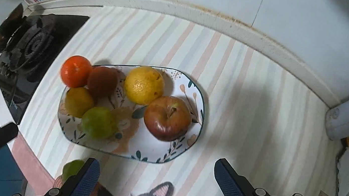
The green fruit at (99, 123) is how far from the camera? I need it in centimeters. Leave out the unit.
22.0
distance the lemon at (144, 85) and the green fruit at (99, 123)
I need it in centimeters. Leave out the unit.
8.7
is the lemon at (144, 85) thinner than 10 cm across
Answer yes or no.
Yes.
Before the grasp: does the red apple at (167, 118) fit within a 10 cm grip aperture? Answer yes or no.
Yes.
